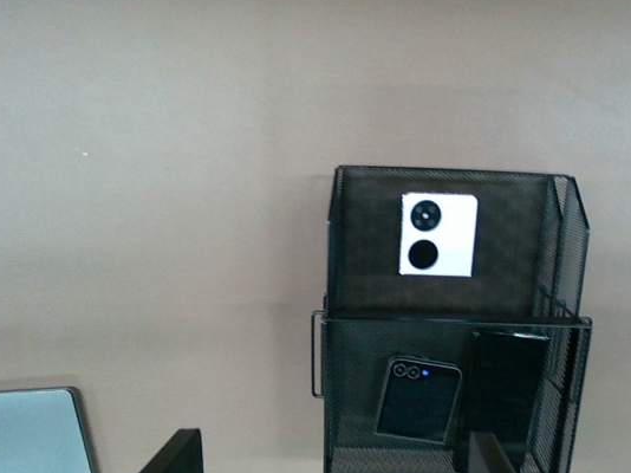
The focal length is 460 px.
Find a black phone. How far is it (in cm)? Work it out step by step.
Position in the image: (421, 388)
Edges: (383, 392), (454, 406)
Apparent span = √((454 - 383)² + (406 - 392)²) = 72 px
Physical span ≈ 7.2 cm
Depth = focal length · physical span / apparent span = 460 · 7.2 / 72 = 46.0 cm
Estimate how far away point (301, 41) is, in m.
0.50
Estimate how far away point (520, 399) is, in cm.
45.0
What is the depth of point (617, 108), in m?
0.51
